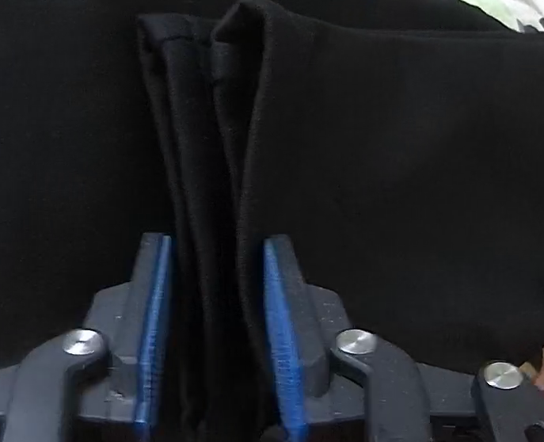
the point at (448, 89) depth value (inches):
7
farther one between the point at (391, 397) and the point at (240, 388):
point at (240, 388)
distance from camera to the point at (336, 250) (inches):
6
the point at (496, 377) camera depth (inches):
3
distance camera to the point at (438, 424) (inches):
3
